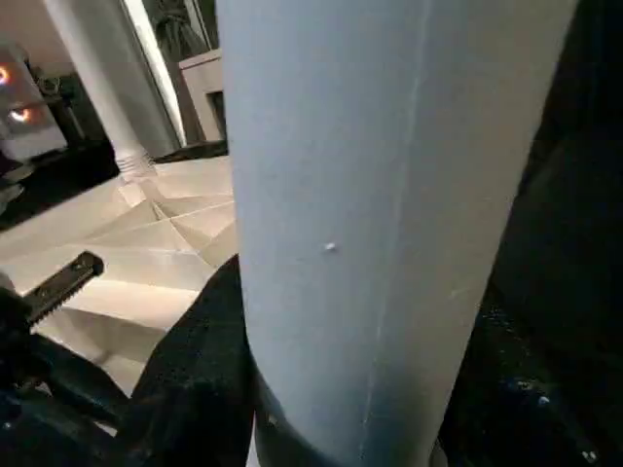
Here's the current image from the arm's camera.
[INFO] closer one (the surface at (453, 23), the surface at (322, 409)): surface at (453, 23)
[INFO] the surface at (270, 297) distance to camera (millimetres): 62
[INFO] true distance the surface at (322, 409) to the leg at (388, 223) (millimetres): 37
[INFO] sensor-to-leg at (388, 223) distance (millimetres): 51
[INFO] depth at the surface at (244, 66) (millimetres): 49
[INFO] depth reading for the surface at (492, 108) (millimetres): 46
